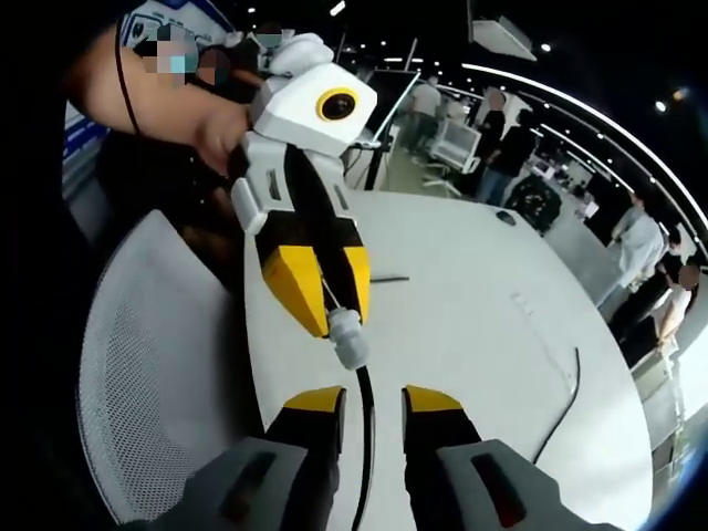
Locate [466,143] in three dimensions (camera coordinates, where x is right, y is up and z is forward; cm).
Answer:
(118.0, 151.7, 221.0)

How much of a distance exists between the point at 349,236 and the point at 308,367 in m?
0.213

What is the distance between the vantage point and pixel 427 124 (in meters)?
3.428

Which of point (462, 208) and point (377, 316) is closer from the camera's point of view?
point (377, 316)

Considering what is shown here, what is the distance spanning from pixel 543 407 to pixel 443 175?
353.4 cm

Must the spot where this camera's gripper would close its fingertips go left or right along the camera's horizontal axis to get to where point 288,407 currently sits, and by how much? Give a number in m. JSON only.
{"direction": "left", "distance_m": 0.035}

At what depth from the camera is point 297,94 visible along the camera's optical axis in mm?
105

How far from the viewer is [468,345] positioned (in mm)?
367

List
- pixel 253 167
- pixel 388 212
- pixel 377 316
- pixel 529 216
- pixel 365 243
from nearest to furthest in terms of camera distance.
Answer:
pixel 253 167, pixel 377 316, pixel 365 243, pixel 388 212, pixel 529 216

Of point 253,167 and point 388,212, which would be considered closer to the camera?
point 253,167

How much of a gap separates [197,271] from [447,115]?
426.7cm

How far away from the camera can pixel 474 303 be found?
44.5 cm

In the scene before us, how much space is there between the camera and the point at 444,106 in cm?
308.5

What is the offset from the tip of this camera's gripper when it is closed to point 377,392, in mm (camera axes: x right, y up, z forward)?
(14, -93, 156)

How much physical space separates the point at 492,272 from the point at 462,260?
0.313 feet

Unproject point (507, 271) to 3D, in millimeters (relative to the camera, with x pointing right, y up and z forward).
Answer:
(402, 9, 571)

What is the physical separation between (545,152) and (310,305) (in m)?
4.324

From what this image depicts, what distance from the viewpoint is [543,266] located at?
2.241 feet

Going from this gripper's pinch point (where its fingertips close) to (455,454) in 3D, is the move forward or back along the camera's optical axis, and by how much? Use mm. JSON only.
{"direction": "back", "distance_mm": 75}

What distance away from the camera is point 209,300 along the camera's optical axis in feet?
1.028

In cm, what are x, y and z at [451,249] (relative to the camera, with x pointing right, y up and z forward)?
(22.2, 6.4, 56.1)

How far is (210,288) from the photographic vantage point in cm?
32.7

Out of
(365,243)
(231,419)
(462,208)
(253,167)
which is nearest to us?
(253,167)

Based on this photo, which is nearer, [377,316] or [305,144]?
[305,144]

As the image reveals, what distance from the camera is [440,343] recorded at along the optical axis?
1.175ft

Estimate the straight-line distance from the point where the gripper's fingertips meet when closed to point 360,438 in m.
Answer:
0.173

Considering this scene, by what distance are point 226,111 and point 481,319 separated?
505 millimetres
